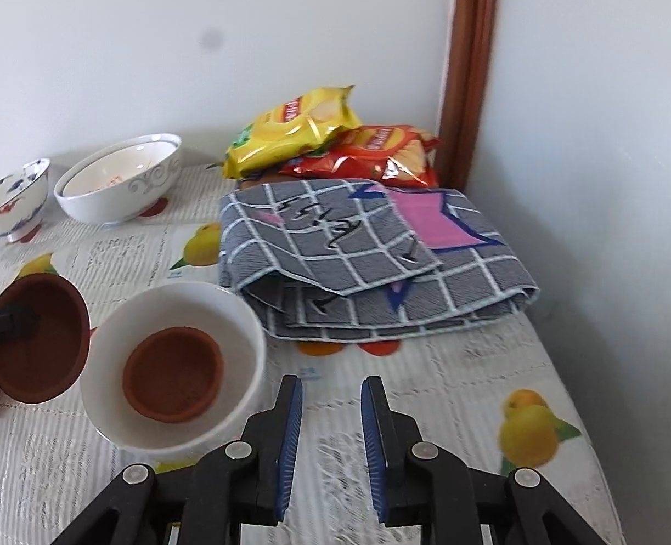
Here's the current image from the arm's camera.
Now find how far the spot at pixel (603, 180) is from the spot at pixel (352, 281).
Options: 152mm | 74mm | 36mm | 311mm
311mm
The spot at pixel (434, 336) to the spot at pixel (342, 449), how far?
Options: 258mm | 121mm
121mm
Could you estimate how far the spot at pixel (174, 318) is from the camera?
Options: 112mm | 218mm
218mm
Estimate, in the real 3D scene, the distance from the spot at pixel (379, 458) to the spot at pixel (174, 318).
Options: 89mm | 406mm | 191mm | 42mm
191mm
Estimate how far from the lens the spot at pixel (379, 458) is.
Options: 31mm | 49mm | 75mm
75mm
